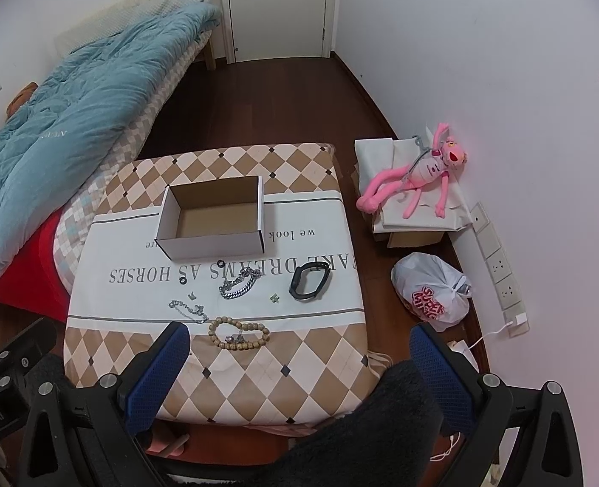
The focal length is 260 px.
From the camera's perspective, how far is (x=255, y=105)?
1.47m

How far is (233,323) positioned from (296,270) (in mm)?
130

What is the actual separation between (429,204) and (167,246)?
0.82m

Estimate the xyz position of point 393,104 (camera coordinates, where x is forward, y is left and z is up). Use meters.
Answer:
(1.160, -0.486, 0.720)

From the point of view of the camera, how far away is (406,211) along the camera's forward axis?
0.81 meters

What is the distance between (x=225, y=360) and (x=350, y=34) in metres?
2.08

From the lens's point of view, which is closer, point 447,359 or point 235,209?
point 447,359

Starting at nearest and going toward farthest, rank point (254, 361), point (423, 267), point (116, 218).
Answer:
point (254, 361) < point (116, 218) < point (423, 267)

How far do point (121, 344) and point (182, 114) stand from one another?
1.56 metres

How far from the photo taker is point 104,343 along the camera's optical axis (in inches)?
13.74

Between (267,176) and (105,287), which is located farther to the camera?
(267,176)

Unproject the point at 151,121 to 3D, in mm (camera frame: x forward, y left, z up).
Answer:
(749, 520, 434)

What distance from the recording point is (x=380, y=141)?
3.157 feet

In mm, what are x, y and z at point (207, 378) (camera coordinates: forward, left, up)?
(340, 138, -202)

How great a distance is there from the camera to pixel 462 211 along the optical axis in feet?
2.55

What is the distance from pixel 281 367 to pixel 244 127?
4.347 feet

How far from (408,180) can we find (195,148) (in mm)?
1055

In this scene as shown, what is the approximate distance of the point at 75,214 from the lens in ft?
1.50

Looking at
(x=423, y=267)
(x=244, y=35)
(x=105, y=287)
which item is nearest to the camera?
(x=105, y=287)

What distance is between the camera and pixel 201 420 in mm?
311

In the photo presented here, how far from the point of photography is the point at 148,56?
697 millimetres

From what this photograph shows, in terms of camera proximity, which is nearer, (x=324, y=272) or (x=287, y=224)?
(x=324, y=272)

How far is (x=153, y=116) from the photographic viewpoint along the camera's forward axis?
76.4cm
